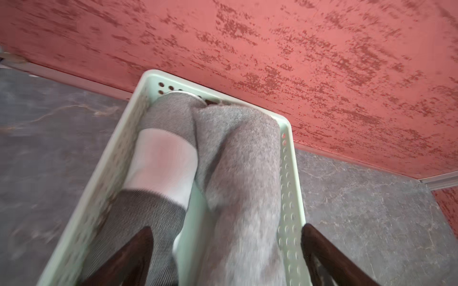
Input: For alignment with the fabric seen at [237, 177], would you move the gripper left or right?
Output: right
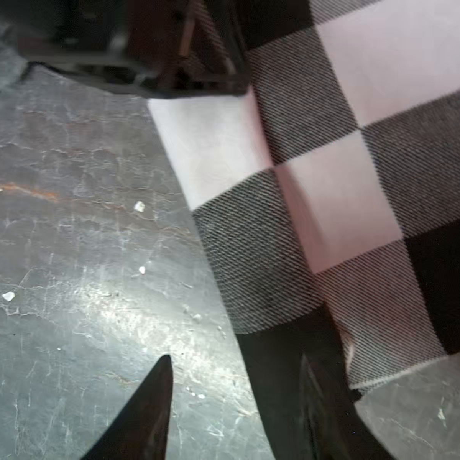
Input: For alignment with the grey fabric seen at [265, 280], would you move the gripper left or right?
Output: right
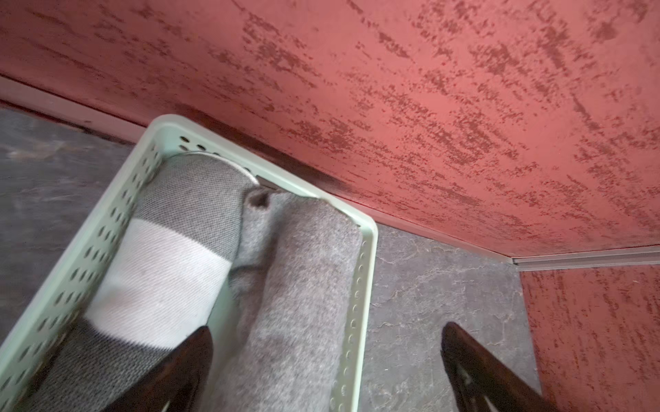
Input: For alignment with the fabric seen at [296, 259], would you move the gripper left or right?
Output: left
